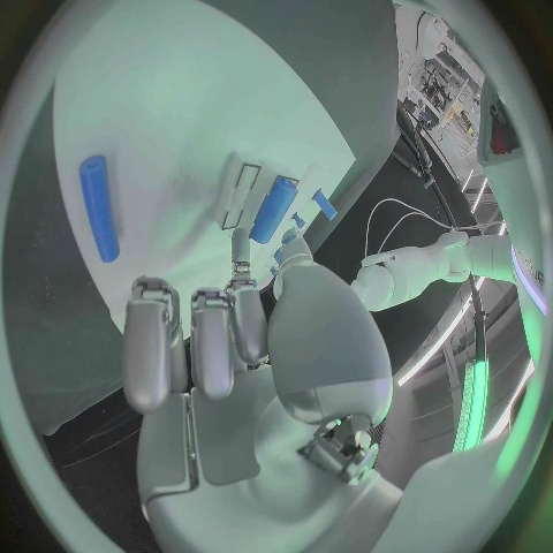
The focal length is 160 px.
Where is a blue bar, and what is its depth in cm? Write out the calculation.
Position in the image: (274, 209)
Edge pixels: (263, 203), (283, 214)
Size in the image = √((283 - 263)² + (214 - 203)²) = 23 px
Real size ≈ 2.1 cm
Depth = focal length × real size / size in the image = 160 × 2.1 / 23 = 14.6 cm
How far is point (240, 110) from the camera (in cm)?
7.6
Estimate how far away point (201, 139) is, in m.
0.075
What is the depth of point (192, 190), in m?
0.097
